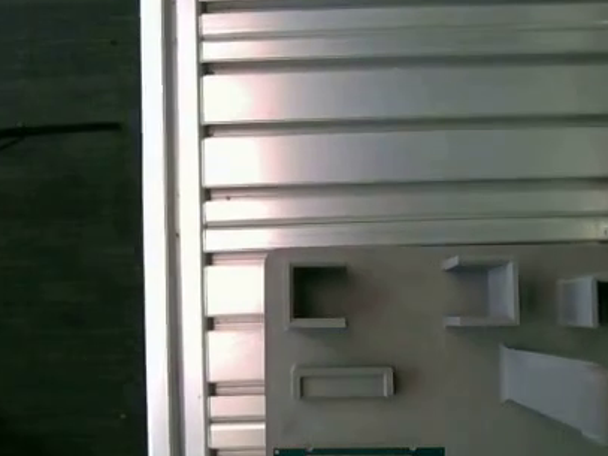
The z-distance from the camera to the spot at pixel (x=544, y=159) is 0.37 metres.
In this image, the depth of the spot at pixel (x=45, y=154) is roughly 1.26 metres.
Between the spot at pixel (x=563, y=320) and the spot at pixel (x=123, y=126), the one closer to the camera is the spot at pixel (x=563, y=320).
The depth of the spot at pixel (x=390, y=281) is 0.36 metres.
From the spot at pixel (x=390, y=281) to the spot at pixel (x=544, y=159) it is 0.12 metres.
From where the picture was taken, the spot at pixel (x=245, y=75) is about 0.38 metres away.
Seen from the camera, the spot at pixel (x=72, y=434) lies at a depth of 1.16 metres.
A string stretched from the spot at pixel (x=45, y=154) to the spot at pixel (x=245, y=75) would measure 1.01 metres.
